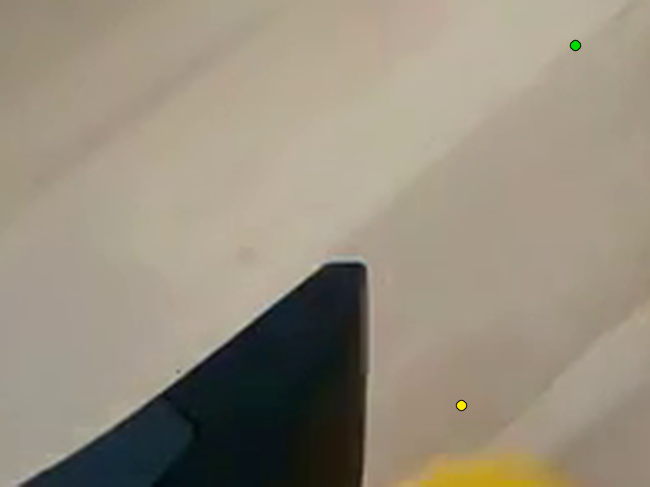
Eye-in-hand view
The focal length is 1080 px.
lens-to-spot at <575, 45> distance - 8.6 in.
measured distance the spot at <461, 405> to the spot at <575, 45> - 3.0 in.
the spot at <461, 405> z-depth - 8.0 in.
